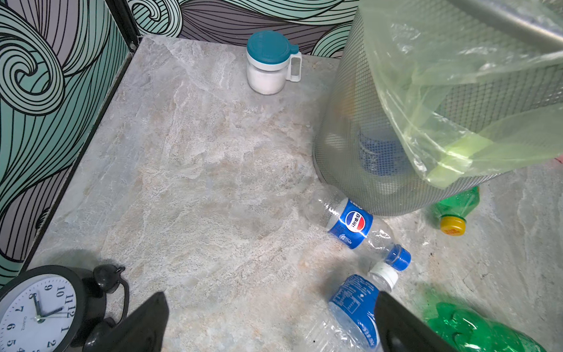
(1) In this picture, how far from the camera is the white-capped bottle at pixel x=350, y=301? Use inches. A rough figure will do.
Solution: 10 inches
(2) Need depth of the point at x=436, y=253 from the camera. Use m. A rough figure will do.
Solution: 0.36 meters
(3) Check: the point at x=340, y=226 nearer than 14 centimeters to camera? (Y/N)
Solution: N
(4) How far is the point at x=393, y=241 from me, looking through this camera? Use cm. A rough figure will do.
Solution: 31 centimeters
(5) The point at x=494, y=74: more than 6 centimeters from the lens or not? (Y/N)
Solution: Y
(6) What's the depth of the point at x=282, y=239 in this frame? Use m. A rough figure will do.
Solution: 0.33 meters
